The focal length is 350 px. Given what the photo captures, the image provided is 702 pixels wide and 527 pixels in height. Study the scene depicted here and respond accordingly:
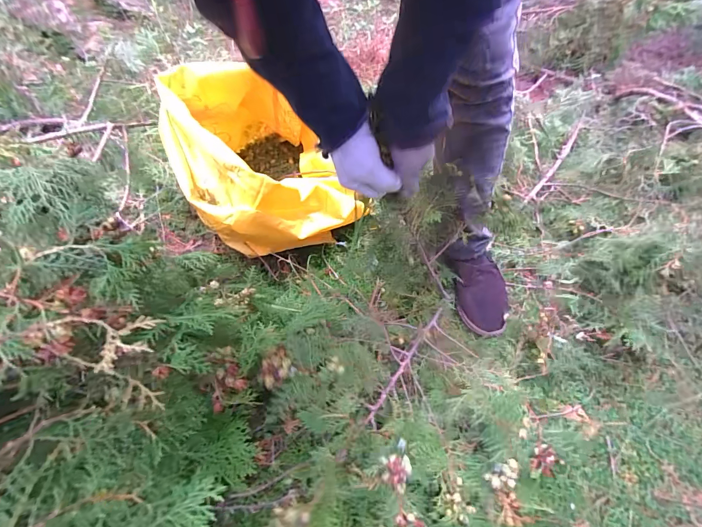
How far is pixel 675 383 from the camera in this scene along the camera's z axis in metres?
0.62

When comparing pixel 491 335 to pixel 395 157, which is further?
pixel 491 335

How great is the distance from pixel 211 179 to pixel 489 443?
61.0cm

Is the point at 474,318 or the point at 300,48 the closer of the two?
the point at 300,48

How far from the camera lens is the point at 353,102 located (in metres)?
0.38

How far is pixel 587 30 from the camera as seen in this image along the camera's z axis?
140.7 centimetres

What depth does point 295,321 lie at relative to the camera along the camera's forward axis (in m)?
0.62

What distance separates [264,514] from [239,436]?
0.11 metres

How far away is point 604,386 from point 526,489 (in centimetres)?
24.3

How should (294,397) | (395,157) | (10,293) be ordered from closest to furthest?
(10,293)
(395,157)
(294,397)

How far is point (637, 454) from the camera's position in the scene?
21.53 inches

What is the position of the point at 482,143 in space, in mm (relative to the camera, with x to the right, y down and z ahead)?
(208, -189, 559)

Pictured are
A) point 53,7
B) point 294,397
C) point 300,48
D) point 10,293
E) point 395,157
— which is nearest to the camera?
point 10,293

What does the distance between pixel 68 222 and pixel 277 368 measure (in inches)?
10.62

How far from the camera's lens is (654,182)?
2.338 ft

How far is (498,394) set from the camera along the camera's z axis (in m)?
0.53

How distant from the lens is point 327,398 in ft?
1.57

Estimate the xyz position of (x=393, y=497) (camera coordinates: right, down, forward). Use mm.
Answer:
(57, 316, 475)

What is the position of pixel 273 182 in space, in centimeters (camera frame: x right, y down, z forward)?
(-13.1, -13.8, 60.0)

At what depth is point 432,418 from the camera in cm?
53.5

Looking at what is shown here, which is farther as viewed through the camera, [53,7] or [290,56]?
[53,7]

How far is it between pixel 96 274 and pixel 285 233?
38.6cm

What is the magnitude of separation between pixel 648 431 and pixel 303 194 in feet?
2.31
